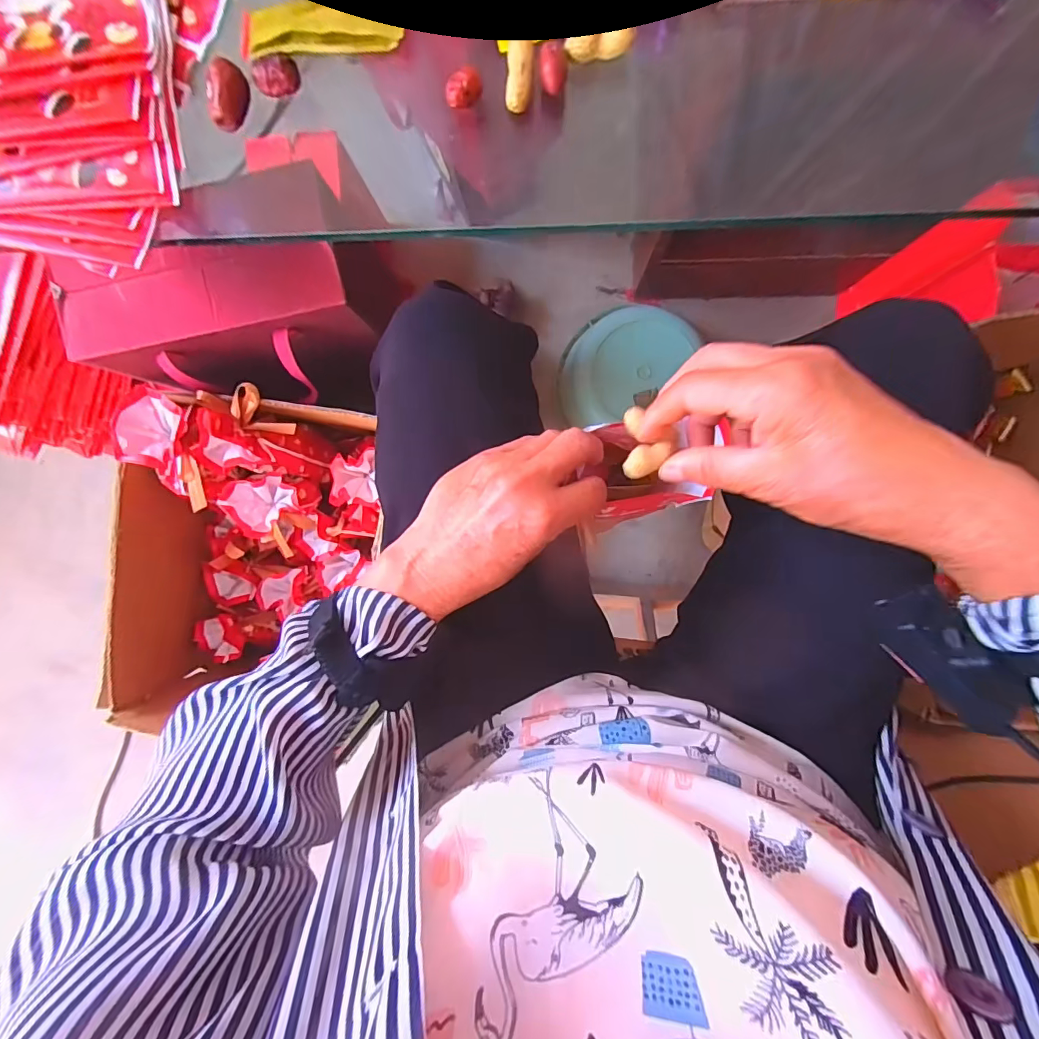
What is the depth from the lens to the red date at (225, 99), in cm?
28.3
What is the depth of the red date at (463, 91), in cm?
27.0
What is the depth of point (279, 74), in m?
0.27
